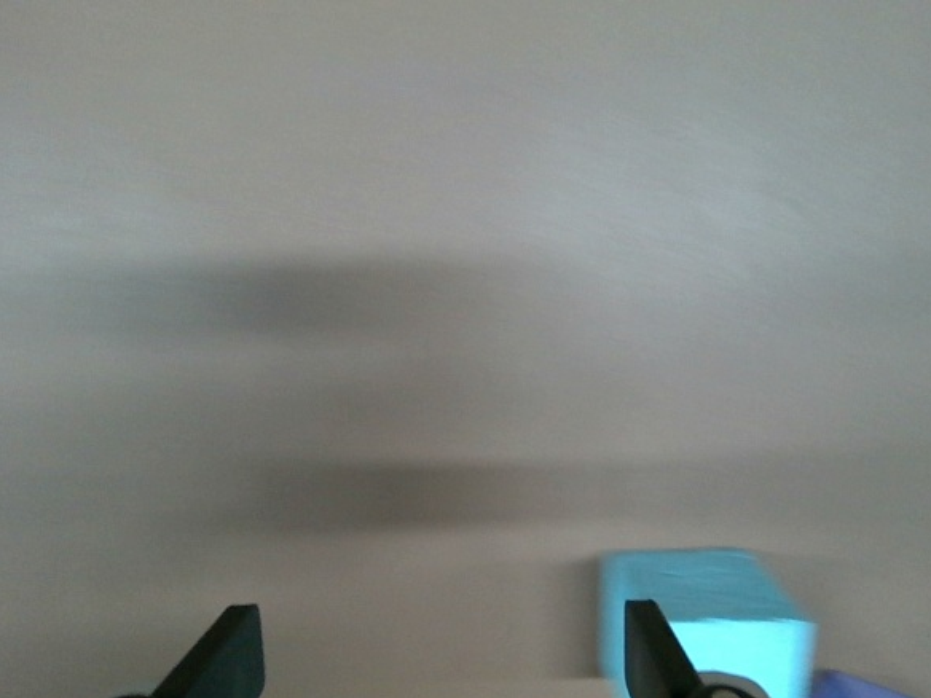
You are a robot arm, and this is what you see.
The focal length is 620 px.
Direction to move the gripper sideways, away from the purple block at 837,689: left.
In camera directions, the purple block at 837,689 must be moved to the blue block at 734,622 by 7.2 cm left, 5.4 cm up and 5.7 cm back.
